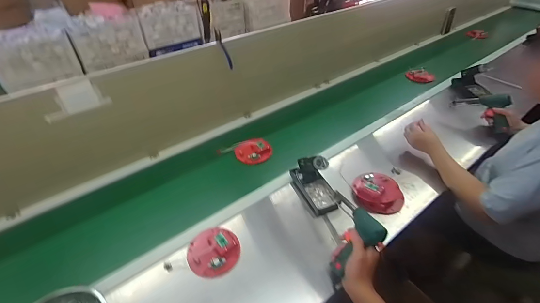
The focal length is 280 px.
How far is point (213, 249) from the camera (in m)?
0.646
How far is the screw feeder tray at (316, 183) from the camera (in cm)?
75.7
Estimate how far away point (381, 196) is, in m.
0.749
